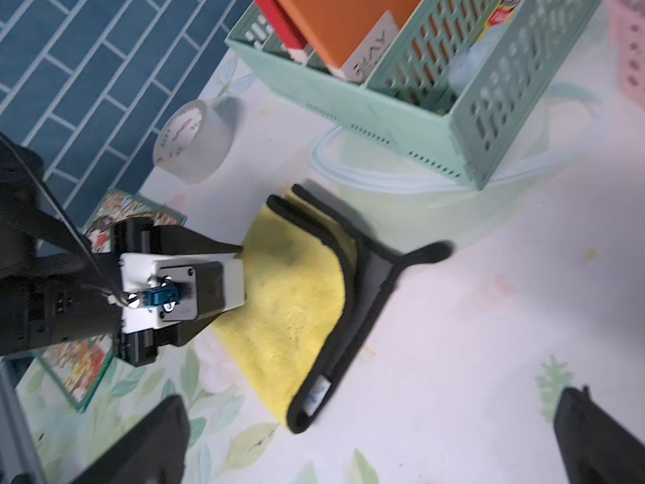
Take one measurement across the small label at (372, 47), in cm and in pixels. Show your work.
Actual size ~ 5.8 cm
Edges: (347, 79), (395, 21)
Apparent size = sqrt((395 - 347)**2 + (79 - 21)**2) = 75 px
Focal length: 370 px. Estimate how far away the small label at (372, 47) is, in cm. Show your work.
Distance from the camera = focal length * actual size / apparent size = 370 * 5.8 / 75 = 28.6 cm
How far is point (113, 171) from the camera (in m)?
0.59
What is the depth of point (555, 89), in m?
0.31
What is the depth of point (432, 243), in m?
0.30
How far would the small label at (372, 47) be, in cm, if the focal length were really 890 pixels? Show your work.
Distance from the camera = focal length * actual size / apparent size = 890 * 5.8 / 75 = 68.8 cm
